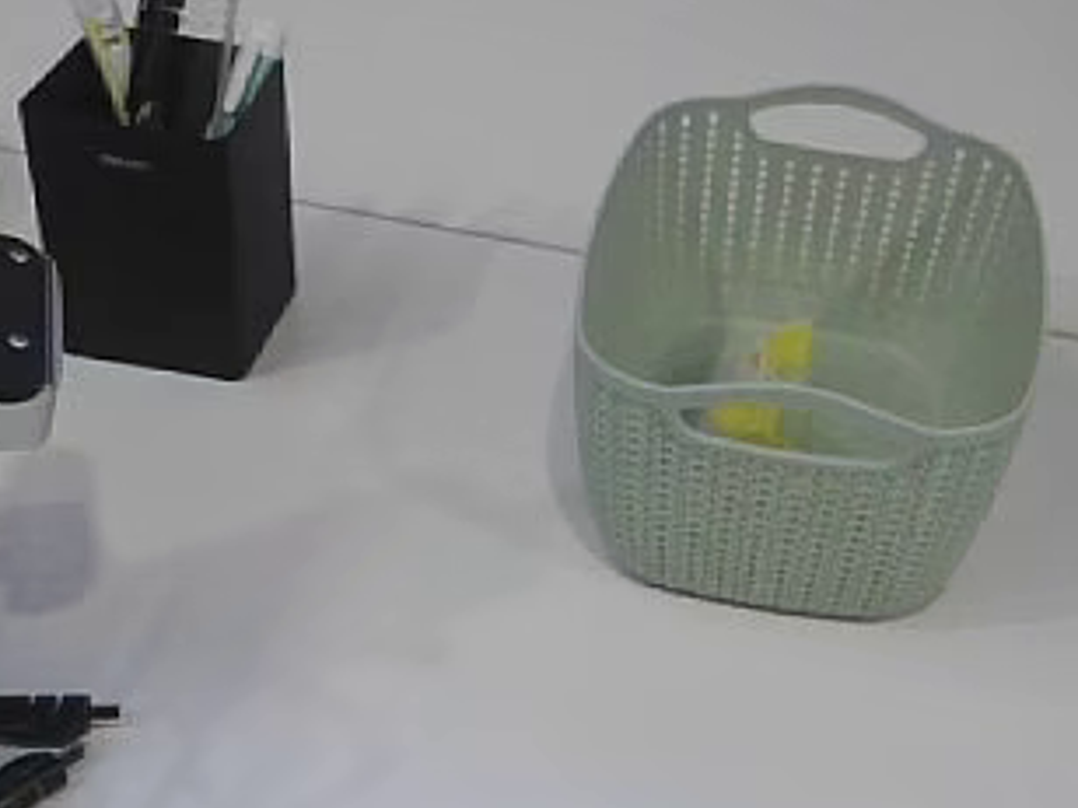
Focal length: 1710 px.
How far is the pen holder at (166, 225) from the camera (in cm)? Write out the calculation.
Physical span ≈ 9.2 cm
Edges: (40, 209), (288, 209)
Apparent span = 288 - 40 = 248 px
Depth = focal length · physical span / apparent span = 1710 · 9.2 / 248 = 63.4 cm
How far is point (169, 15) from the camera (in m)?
0.646
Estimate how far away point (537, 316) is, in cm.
71.6
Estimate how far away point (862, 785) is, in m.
0.536
